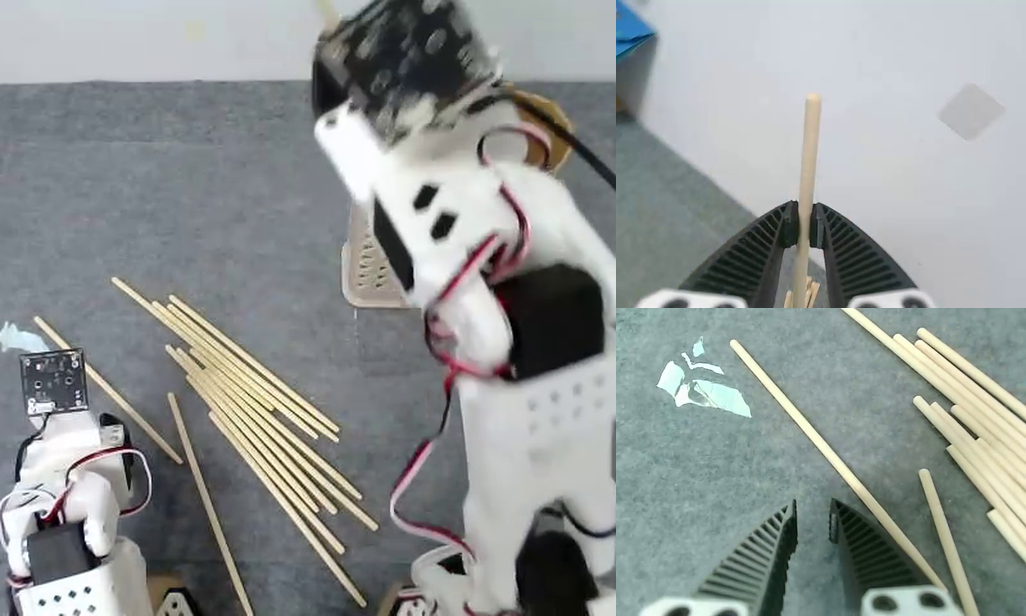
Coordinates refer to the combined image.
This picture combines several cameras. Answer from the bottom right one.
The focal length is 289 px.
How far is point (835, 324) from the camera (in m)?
0.196
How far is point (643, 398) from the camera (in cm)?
18.9
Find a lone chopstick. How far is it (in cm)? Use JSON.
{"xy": [827, 452], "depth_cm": 16.8}
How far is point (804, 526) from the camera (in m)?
0.158
